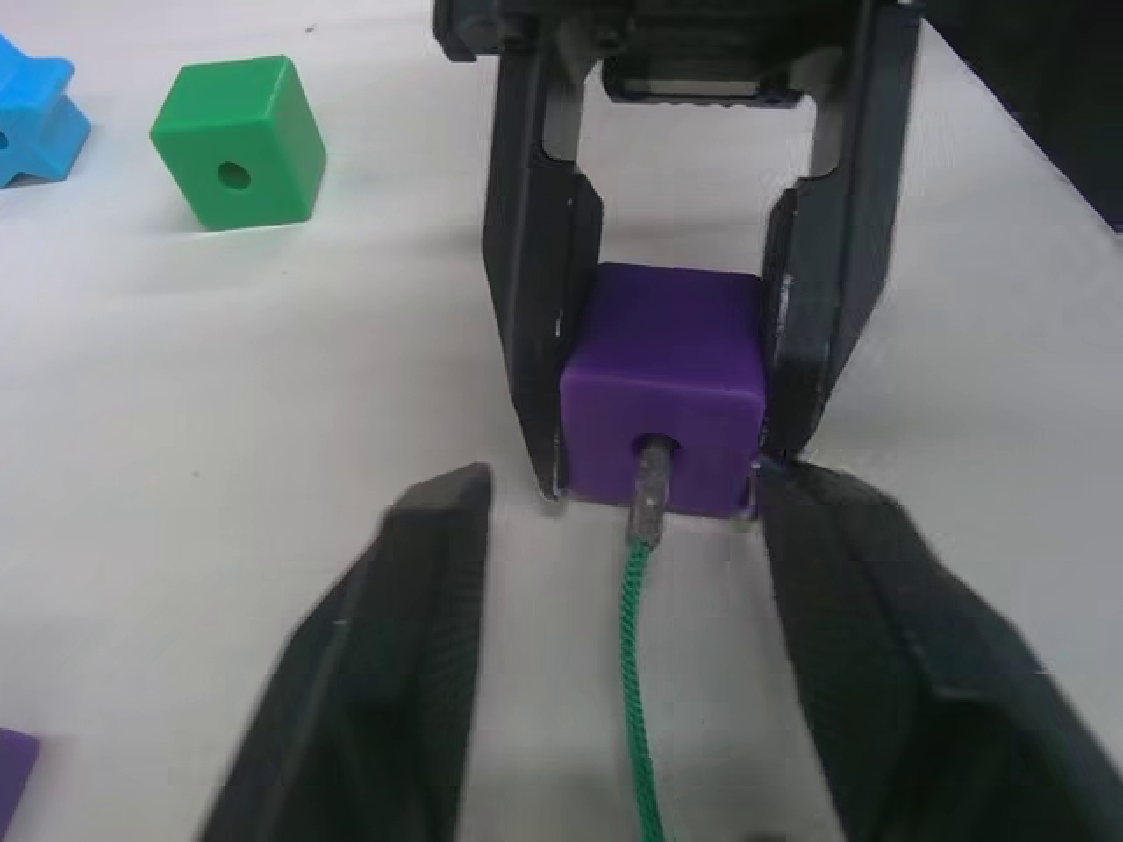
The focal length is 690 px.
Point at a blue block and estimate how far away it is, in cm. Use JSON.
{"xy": [44, 130], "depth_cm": 19.7}
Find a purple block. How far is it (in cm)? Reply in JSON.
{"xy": [664, 360], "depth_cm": 10.0}
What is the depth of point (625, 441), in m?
0.11
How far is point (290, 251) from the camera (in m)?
0.18
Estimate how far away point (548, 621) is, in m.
0.11
